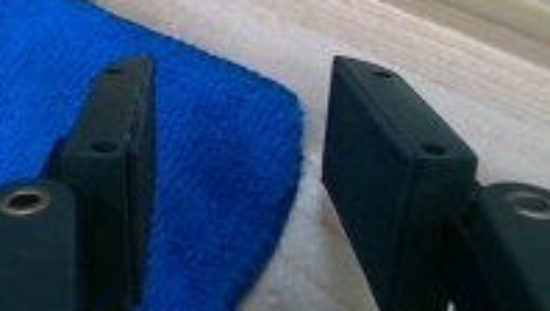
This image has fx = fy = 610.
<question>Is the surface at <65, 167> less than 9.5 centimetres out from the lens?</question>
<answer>yes</answer>
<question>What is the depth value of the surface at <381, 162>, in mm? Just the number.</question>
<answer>80</answer>
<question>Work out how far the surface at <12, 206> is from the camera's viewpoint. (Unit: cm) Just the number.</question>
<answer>7</answer>
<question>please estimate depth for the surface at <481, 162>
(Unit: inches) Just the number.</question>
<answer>5</answer>
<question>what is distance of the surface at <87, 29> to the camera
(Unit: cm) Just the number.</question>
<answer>14</answer>
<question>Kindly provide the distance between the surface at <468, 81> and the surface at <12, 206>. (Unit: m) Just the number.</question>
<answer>0.10</answer>
